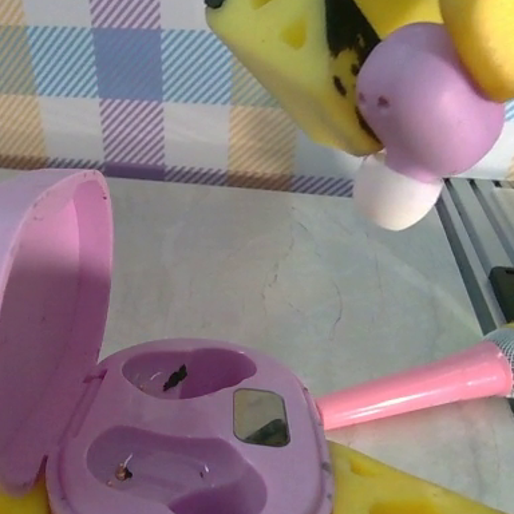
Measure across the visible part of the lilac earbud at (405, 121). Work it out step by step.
Physical span ≈ 1.8 cm
Edge pixels: (359, 74), (457, 173)
Span in the image = √((457 − 359)² + (173 − 74)²) = 139 px
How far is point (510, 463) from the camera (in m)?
0.327
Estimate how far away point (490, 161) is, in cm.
64.6
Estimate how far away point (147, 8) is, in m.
0.625
